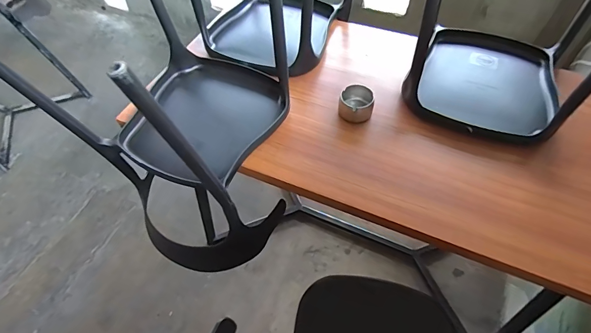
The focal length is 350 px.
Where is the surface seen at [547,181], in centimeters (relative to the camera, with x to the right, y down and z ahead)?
(54.1, 3.2, 74.8)

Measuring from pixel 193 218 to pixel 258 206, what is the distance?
28.6 centimetres

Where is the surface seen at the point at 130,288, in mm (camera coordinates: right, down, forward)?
(-660, 486, 1397)

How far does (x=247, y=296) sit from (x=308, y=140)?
0.800m

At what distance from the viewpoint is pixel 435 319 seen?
75.5 cm

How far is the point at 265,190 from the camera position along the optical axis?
5.099 ft

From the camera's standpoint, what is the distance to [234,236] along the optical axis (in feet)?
2.889

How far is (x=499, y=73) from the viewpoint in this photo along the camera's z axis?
2.946 ft

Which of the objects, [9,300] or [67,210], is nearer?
[9,300]

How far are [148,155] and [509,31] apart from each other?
1.516 metres

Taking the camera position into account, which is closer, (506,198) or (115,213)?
(506,198)

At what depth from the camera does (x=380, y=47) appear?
116.5cm

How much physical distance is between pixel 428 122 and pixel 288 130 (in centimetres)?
33.8

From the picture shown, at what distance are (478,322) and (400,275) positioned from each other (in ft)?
1.027

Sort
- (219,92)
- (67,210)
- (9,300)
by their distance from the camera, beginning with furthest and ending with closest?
(67,210), (9,300), (219,92)

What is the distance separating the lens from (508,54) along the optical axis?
955mm

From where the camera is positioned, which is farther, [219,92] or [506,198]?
[219,92]

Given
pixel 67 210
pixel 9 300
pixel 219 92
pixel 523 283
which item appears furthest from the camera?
pixel 67 210

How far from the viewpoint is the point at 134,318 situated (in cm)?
131.9

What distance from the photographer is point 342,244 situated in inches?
58.67

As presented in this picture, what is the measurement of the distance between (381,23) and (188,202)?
1279 mm

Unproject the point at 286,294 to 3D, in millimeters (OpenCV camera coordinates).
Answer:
(-36, 497, 1358)

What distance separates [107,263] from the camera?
145.9 centimetres
